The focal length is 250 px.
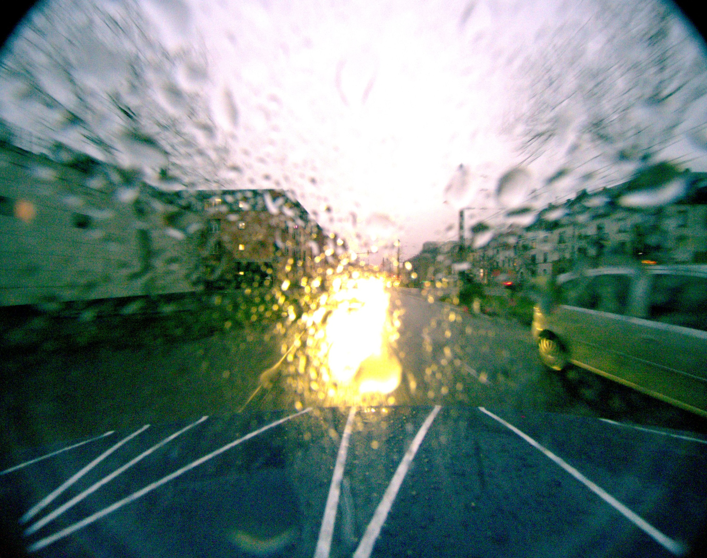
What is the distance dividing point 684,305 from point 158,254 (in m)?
18.7

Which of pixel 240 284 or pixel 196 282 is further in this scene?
pixel 240 284

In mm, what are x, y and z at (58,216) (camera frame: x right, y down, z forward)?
(-11461, -2535, 9602)

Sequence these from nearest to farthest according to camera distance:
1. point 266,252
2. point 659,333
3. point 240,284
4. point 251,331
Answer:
1. point 659,333
2. point 251,331
3. point 240,284
4. point 266,252

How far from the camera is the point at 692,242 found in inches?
1298

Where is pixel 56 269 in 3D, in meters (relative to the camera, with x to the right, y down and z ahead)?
(-11.47, -0.47, 9.54)

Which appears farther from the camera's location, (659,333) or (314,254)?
(314,254)

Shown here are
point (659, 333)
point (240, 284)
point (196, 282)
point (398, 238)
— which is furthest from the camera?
point (398, 238)

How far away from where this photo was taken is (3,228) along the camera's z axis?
26.7 ft

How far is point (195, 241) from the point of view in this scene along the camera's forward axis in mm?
17271

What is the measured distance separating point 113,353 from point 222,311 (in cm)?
559

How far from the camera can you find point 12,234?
27.4 ft

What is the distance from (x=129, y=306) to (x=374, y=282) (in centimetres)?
2831

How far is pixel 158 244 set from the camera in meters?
14.1

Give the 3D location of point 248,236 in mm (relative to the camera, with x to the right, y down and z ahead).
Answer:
(-15364, -6504, 35852)

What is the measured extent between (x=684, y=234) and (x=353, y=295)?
48.5 m

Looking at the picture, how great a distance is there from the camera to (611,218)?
38.8m

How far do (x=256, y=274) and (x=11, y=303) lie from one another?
28.3m

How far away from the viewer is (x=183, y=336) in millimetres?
6162

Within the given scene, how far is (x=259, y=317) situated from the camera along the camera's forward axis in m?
8.95

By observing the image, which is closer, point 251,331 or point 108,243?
point 251,331

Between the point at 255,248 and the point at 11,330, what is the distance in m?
30.0

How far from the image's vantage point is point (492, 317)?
9.43 metres
